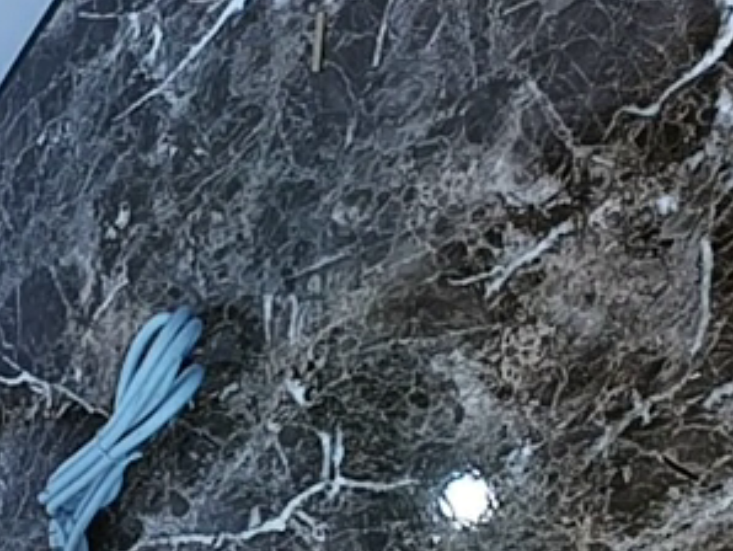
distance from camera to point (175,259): 0.46 m
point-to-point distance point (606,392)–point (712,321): 0.05 m
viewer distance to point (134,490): 0.48 m
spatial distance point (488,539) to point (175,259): 0.23 m
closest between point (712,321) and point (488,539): point (712,321)
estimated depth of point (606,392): 0.32 m
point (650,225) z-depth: 0.31 m
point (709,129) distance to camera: 0.29 m
